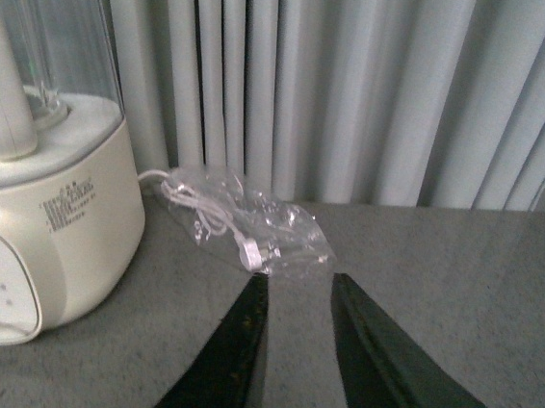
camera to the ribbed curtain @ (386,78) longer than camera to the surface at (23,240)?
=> Yes
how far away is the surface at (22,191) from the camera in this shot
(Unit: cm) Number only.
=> 26.4
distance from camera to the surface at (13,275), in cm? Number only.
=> 27.9
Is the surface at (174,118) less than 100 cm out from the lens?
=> Yes
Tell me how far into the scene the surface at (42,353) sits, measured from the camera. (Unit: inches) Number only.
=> 13.4
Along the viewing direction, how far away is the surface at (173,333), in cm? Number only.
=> 36.5
